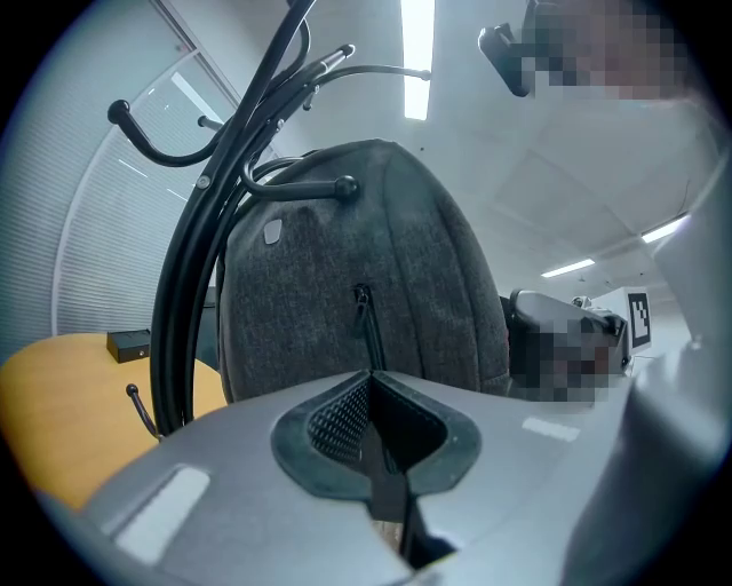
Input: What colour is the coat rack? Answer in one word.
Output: Black
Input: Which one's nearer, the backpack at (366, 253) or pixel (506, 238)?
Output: The backpack at (366, 253).
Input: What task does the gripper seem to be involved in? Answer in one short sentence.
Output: It seems to be hanging a backpack on a coat rack or taking it off.
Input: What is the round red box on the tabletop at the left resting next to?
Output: The box there is black and rectangular, not round and red.
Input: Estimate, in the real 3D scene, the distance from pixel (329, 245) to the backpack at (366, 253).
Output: 2.9 cm.
